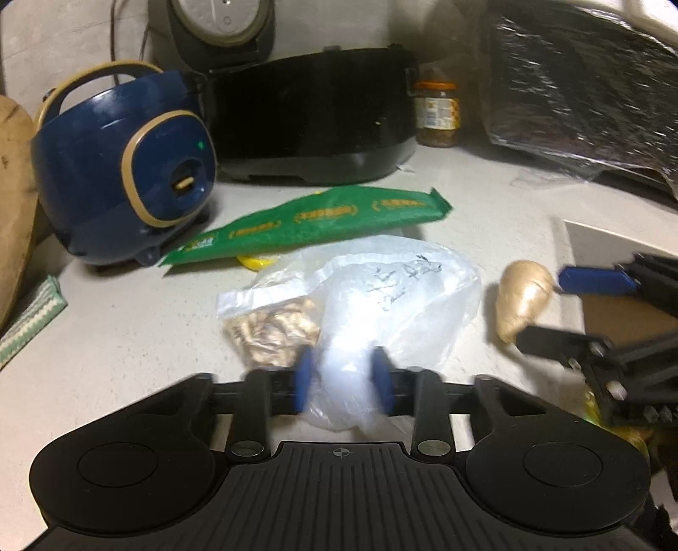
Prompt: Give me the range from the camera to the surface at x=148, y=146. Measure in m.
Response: Close to 0.22 m.

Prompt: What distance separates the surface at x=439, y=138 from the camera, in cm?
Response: Somewhere near 48 cm.

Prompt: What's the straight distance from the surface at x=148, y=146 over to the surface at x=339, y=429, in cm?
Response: Approximately 26 cm.

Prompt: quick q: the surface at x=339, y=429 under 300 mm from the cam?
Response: Yes

